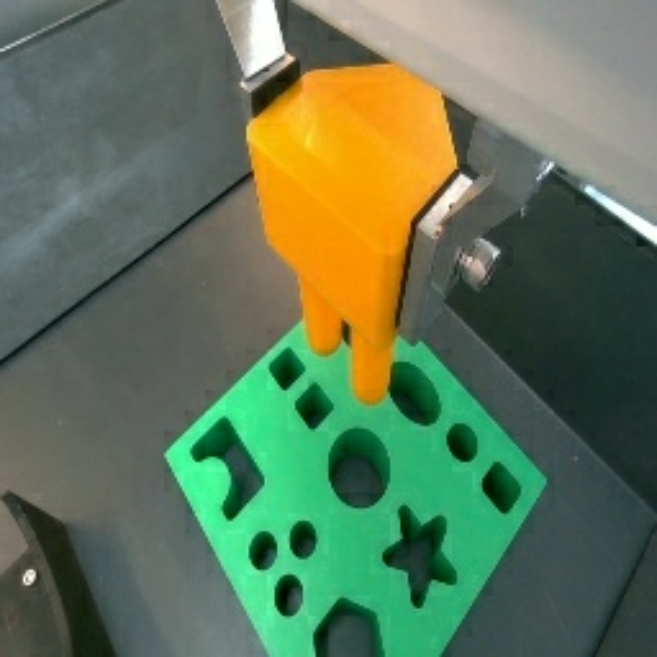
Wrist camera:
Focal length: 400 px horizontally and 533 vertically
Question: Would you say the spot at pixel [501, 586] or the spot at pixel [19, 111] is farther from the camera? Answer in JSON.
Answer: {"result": "spot at pixel [19, 111]"}

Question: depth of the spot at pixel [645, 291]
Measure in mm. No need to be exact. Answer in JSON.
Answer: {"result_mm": 291}

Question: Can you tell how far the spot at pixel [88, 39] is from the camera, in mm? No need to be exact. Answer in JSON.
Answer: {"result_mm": 398}

